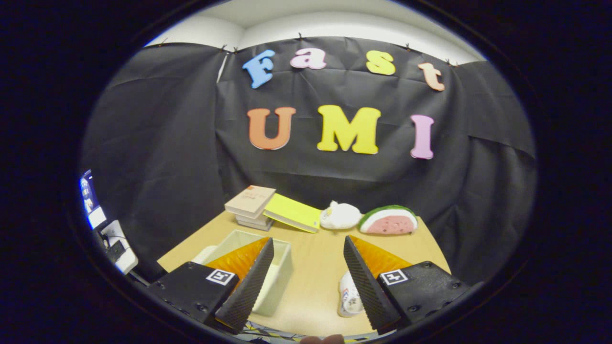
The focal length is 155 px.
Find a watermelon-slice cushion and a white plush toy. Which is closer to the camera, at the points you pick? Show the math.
Watermelon-slice cushion: at (388, 221), depth ≈ 58.9 cm
White plush toy: at (341, 216), depth ≈ 65.3 cm
Comparison: 58.9 < 65.3
Closer: watermelon-slice cushion
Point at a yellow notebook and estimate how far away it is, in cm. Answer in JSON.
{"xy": [292, 213], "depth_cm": 65.9}
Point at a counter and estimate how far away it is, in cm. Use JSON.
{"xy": [316, 267], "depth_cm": 44.2}
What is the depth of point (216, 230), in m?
0.576
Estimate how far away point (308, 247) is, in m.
0.552
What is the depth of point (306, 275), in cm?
40.2
